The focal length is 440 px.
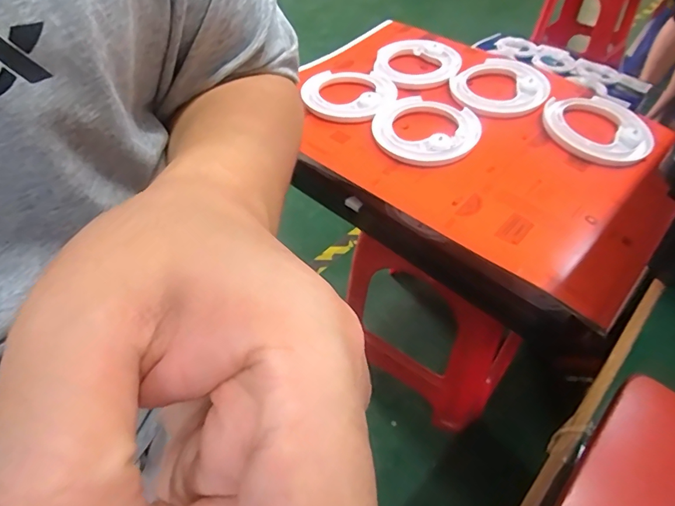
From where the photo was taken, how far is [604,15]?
1735 mm

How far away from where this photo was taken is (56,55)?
0.17 m

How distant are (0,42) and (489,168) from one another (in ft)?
1.55

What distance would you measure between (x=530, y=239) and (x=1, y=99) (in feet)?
1.42

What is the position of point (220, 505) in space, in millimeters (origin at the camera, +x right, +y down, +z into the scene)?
(-22, 48, 84)

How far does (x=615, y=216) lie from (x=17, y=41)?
0.52 metres

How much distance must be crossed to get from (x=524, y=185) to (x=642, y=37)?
5.823ft

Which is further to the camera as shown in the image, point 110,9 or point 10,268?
point 10,268

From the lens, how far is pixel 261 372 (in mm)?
79

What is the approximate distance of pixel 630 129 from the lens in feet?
1.79

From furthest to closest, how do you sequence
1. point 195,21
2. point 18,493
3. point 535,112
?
point 535,112 > point 195,21 > point 18,493

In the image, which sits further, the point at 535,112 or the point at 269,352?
the point at 535,112

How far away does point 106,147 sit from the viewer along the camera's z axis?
0.21 metres

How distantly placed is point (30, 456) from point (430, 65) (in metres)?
0.73

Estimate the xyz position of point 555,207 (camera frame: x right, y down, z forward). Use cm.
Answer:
(23.9, -4.9, 47.4)

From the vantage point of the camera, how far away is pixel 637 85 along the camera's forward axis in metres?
1.34

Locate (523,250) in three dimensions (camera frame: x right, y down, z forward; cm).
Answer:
(18.7, -0.3, 43.7)

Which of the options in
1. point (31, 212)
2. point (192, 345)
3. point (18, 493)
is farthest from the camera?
point (31, 212)

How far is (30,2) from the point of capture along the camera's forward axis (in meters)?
0.16

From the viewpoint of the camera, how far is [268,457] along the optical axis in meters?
0.07

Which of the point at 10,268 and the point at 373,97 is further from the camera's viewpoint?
the point at 373,97

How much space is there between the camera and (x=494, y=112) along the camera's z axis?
0.59 m
